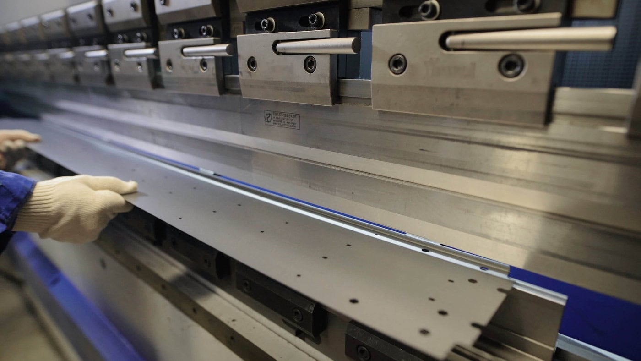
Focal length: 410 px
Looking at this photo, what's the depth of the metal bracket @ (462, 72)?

35.5 centimeters

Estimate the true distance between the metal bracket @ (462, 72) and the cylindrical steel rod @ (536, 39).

6.2 centimeters

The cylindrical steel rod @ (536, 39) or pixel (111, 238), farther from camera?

Pixel (111, 238)

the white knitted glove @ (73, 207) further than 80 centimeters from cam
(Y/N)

N

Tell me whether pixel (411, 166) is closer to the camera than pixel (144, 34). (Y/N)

Y

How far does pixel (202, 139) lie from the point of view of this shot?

69.7 centimeters

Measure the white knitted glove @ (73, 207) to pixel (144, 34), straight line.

34.5 centimeters

